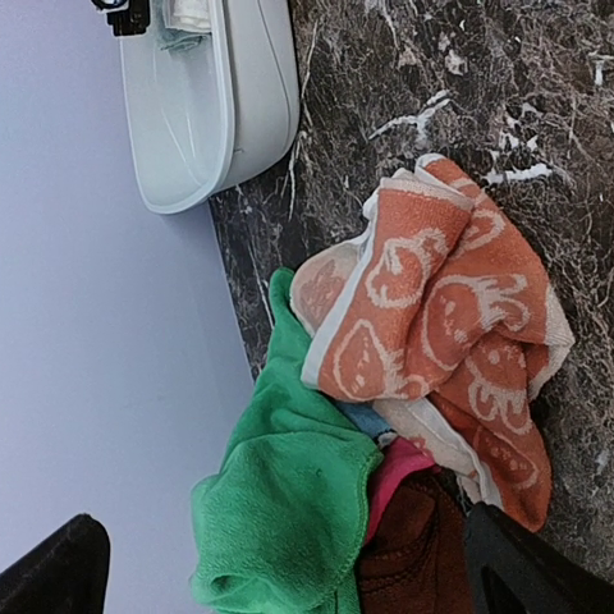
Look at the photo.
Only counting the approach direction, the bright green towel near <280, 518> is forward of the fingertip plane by 92 millimetres.
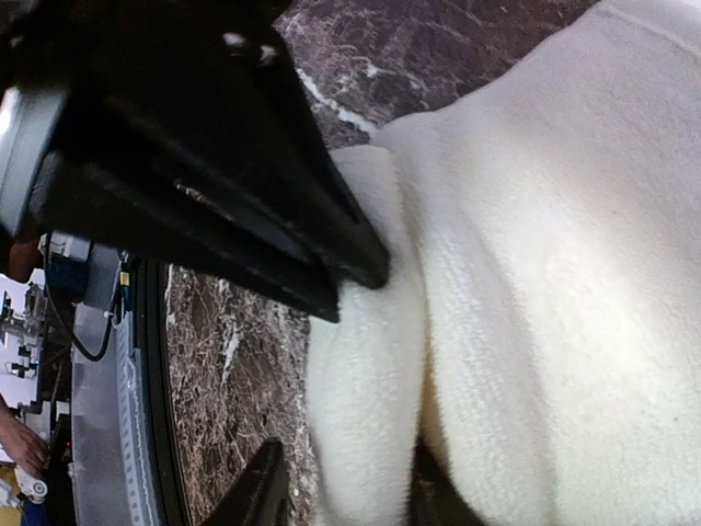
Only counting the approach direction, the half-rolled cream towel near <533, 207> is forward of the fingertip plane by 16 millimetres.
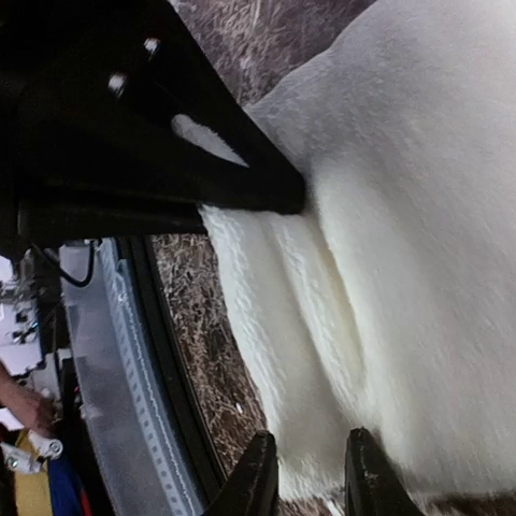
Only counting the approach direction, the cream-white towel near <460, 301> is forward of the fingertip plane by 7 millimetres.
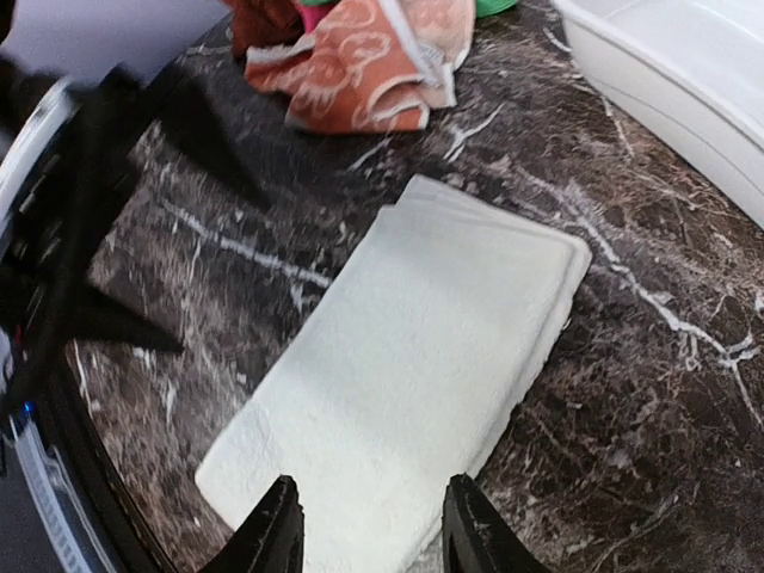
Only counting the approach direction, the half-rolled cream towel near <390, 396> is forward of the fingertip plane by 103 millimetres.
